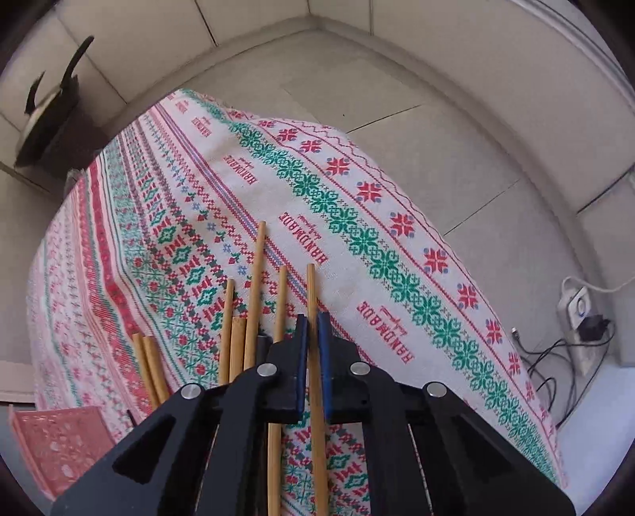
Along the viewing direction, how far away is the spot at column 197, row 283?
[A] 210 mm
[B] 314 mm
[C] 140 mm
[C]
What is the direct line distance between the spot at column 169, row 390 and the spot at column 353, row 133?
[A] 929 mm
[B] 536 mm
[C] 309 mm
[B]
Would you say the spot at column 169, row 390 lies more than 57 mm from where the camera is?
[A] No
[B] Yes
[B]
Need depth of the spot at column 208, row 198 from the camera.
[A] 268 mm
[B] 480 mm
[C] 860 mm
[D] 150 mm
[D]
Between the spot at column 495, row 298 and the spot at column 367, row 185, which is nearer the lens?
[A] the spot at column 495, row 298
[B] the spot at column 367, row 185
[B]
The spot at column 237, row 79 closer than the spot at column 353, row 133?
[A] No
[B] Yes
[A]
